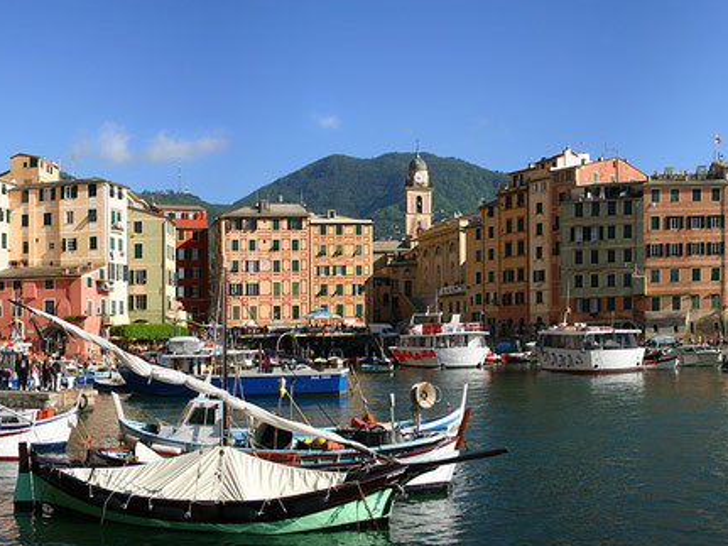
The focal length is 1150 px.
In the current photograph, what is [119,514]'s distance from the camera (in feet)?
74.3

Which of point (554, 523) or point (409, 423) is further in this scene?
point (409, 423)

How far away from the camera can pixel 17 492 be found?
965 inches

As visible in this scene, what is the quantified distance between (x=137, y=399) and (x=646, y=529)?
40.9m

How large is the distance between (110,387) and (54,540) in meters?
42.5

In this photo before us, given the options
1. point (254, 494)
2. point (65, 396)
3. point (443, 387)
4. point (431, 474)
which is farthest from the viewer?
point (443, 387)

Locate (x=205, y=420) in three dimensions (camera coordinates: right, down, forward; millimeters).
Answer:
(-4548, 4209, 32625)

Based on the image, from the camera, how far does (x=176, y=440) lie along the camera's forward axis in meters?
30.8

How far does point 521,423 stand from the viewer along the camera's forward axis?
155 feet

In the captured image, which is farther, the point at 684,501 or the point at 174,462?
the point at 684,501

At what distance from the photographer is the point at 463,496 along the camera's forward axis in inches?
1120

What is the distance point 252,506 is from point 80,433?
21.8 m

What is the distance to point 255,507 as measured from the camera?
21785mm

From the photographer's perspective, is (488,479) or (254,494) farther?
(488,479)

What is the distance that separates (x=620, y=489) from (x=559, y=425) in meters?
16.5

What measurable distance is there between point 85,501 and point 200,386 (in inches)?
250

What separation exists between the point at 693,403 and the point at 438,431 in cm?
2995

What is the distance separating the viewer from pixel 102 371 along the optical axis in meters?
69.9

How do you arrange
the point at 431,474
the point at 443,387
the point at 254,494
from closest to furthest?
the point at 254,494 → the point at 431,474 → the point at 443,387

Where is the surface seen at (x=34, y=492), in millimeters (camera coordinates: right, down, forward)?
(-6999, 4690, 23830)

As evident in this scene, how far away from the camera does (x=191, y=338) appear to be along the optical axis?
7571 centimetres

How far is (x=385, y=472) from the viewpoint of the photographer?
22.6 m

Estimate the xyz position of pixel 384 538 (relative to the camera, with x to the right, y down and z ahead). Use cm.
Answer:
(36, 521, 2285)
